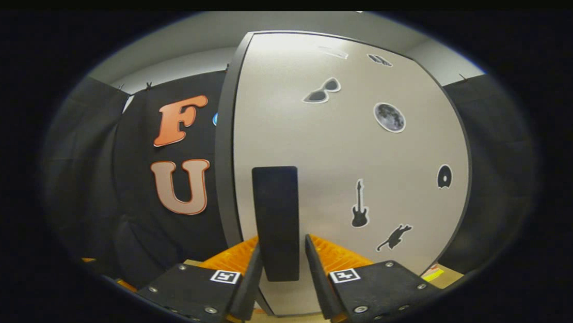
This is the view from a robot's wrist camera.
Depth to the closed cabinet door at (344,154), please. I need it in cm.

16.5 centimeters.

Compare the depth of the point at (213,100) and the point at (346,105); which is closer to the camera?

The point at (346,105).

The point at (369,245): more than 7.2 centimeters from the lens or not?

Yes.

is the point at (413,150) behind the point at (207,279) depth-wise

Yes.

